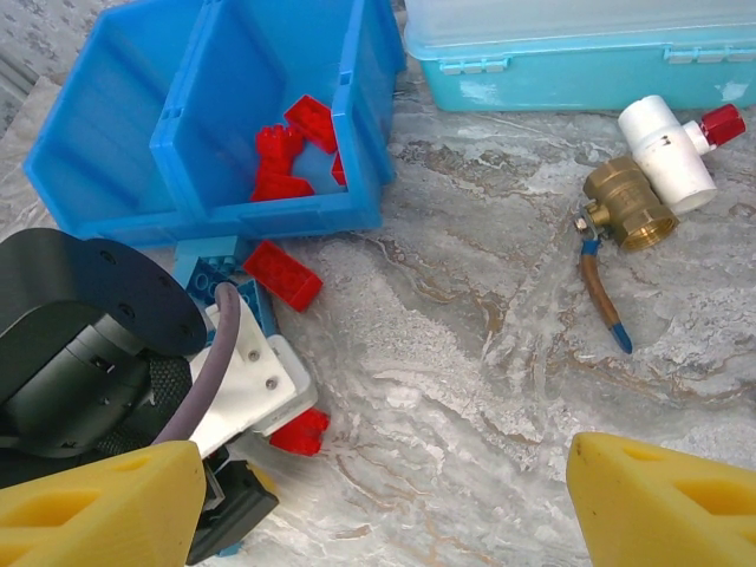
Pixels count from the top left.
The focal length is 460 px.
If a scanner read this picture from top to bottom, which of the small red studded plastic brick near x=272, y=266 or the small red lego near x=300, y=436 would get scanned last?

the small red lego

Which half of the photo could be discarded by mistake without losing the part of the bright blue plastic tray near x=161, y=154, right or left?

right

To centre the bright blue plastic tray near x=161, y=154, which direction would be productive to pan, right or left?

left

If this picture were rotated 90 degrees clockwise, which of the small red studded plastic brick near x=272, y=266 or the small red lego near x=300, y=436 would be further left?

the small red lego

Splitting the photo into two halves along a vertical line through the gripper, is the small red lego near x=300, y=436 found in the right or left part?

left

